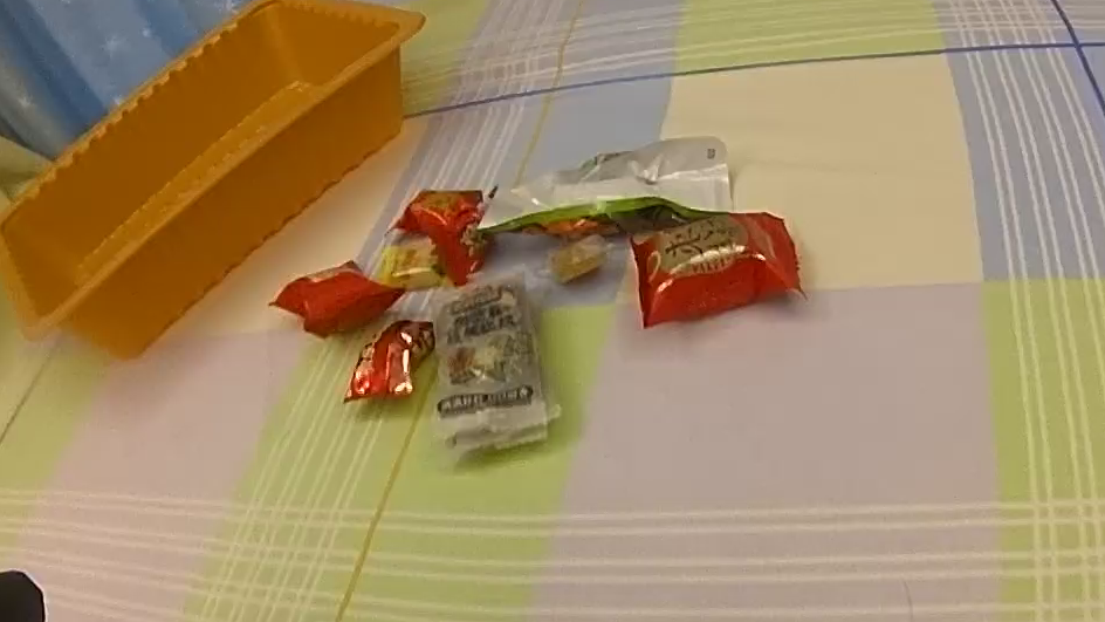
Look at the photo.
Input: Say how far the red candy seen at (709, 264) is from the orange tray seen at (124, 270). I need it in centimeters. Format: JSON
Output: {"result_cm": 29}
